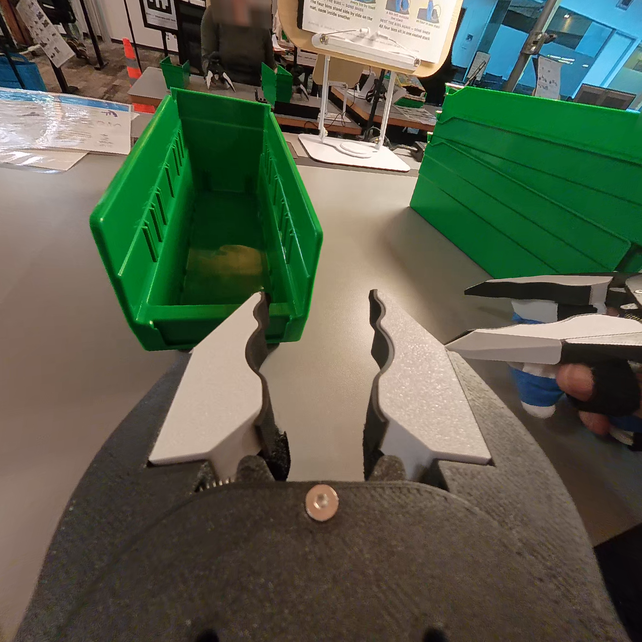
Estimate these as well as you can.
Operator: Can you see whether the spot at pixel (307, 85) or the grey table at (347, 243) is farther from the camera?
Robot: The spot at pixel (307, 85).
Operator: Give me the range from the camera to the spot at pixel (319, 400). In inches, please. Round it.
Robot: ~8 in.
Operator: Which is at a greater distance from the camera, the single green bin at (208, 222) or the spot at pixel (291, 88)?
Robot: The spot at pixel (291, 88).
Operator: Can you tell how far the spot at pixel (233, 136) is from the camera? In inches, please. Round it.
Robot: ~13 in.
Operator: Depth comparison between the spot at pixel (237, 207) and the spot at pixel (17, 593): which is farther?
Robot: The spot at pixel (237, 207).
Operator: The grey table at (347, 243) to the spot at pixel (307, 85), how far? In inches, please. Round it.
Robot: ~102 in.
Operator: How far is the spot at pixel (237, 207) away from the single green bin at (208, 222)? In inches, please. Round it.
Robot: ~2 in.
